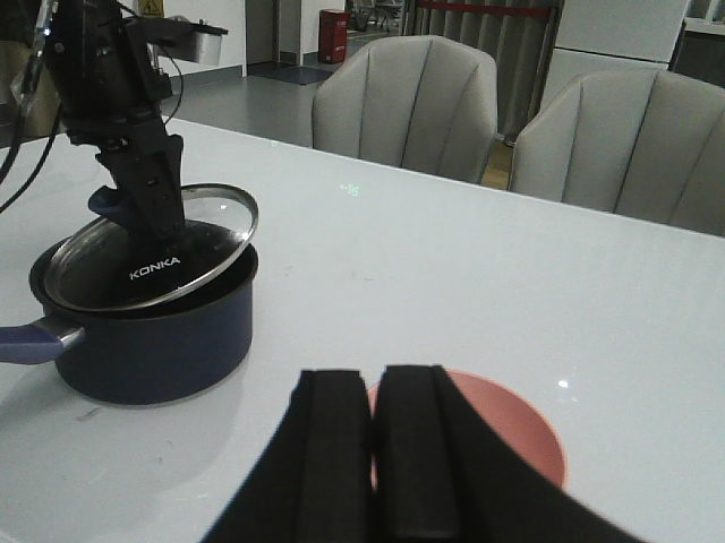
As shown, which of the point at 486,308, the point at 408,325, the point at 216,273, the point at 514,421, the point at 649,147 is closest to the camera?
the point at 514,421

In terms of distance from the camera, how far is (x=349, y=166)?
3.214 feet

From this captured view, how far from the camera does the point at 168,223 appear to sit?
42.3cm

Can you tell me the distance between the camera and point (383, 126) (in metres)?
1.48

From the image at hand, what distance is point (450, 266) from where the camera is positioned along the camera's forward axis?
2.219 feet

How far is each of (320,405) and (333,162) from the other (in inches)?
36.22

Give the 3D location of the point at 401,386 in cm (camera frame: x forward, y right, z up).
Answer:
(10.3, 0.8, -2.4)

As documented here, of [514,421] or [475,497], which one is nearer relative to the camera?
[475,497]

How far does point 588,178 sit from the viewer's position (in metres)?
1.27

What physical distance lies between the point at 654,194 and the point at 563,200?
18.4 cm

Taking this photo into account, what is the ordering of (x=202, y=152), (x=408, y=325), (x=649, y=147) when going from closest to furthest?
(x=408, y=325), (x=202, y=152), (x=649, y=147)

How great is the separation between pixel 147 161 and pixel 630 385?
44.4 cm

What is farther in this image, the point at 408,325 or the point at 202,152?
the point at 202,152

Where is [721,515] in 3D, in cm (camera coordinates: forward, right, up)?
(38.5, 24.9, -17.7)

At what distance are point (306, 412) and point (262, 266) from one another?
0.56 meters

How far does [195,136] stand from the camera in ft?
3.48

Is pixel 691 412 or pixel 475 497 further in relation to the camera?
pixel 691 412

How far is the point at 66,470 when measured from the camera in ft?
1.23

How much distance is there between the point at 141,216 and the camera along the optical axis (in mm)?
411

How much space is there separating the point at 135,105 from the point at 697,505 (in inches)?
18.74

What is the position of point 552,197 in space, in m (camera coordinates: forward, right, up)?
(1.282, 0.441, 0.140)

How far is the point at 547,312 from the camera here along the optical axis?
1.973ft

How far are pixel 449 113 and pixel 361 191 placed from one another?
612mm
